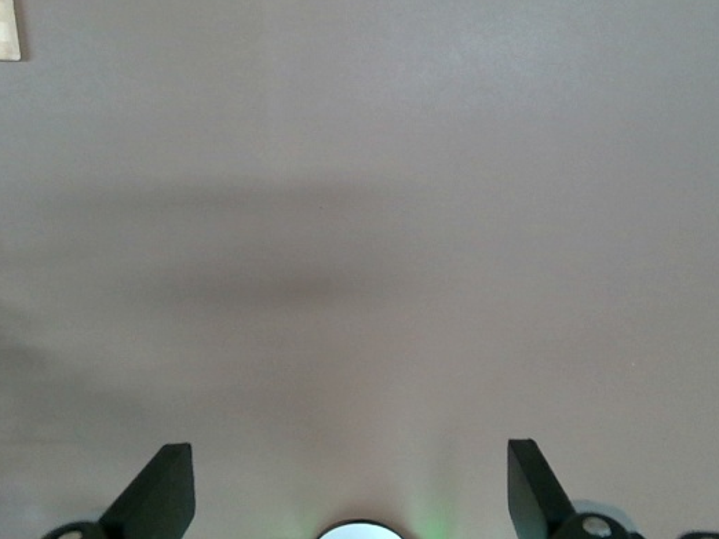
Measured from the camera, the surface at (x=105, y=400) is 69.5 centimeters away.
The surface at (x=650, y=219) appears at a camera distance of 58.2 centimeters.
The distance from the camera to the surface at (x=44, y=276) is 65.0 centimeters.
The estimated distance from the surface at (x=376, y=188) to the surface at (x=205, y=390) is 33.4 centimeters.
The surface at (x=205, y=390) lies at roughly 68.2 centimeters from the camera.
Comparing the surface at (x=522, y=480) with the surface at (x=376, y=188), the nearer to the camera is the surface at (x=522, y=480).
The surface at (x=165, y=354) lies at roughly 67.1 centimeters from the camera.
